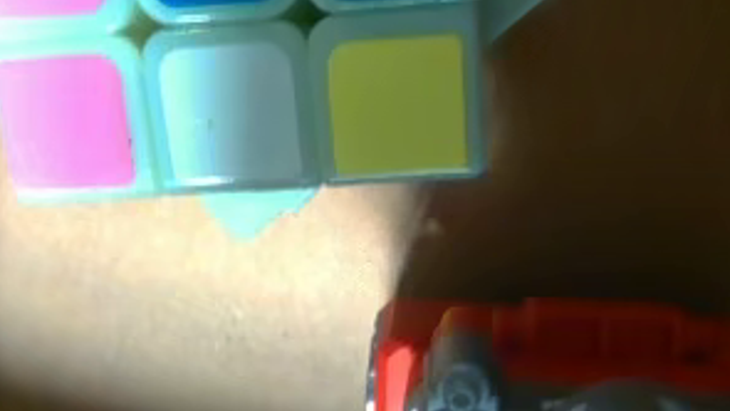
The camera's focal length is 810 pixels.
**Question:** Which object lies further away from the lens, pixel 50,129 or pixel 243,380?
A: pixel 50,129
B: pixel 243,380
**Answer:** B

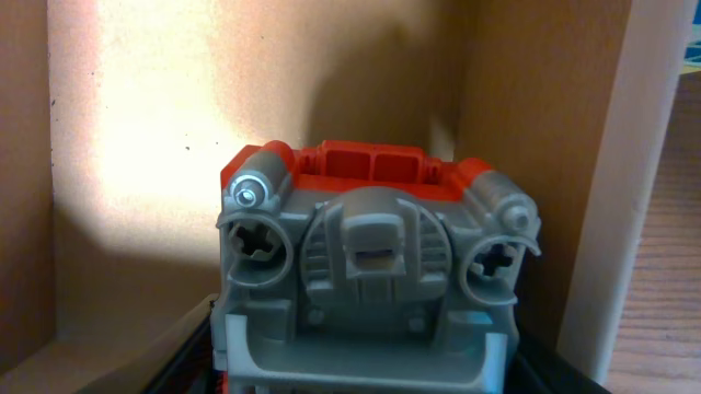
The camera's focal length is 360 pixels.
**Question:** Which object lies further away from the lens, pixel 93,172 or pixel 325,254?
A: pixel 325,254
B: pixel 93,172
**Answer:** B

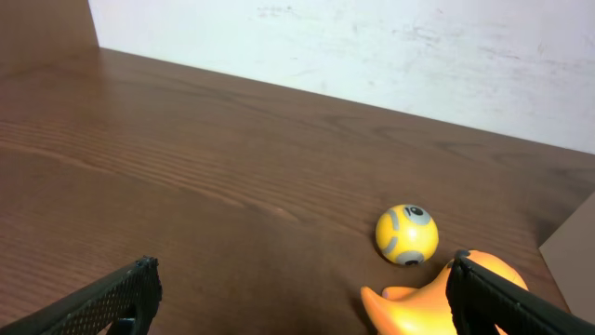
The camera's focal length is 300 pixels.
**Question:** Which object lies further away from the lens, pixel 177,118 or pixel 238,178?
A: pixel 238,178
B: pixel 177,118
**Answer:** B

